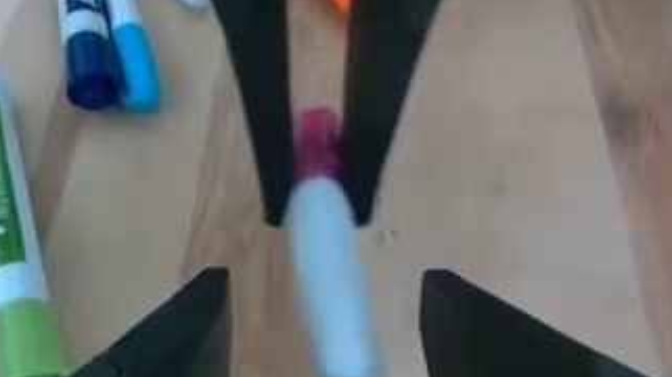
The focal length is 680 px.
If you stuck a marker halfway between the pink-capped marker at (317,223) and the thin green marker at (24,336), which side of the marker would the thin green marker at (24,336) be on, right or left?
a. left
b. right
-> a. left
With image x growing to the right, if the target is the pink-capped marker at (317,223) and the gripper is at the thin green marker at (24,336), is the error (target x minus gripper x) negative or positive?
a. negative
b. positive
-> b. positive
